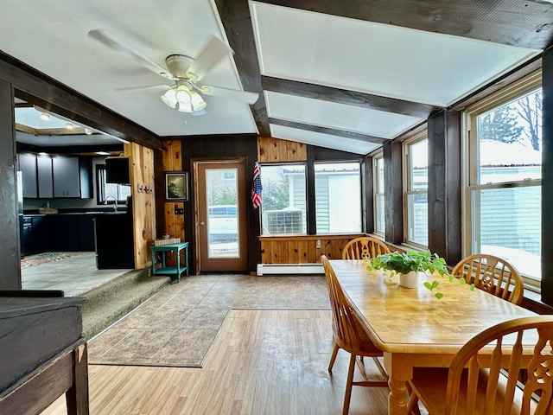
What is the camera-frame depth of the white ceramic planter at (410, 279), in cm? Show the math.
Opposite edges: (399, 279), (418, 279)
Real size across the line of sight ≈ 12.5 cm
Size in the image = 418 − 399 = 19 px
Focal length ≈ 260 px
Distance from the camera = focal length × real size ÷ size in the image = 260 × 12.5 ÷ 19 = 171.1 cm
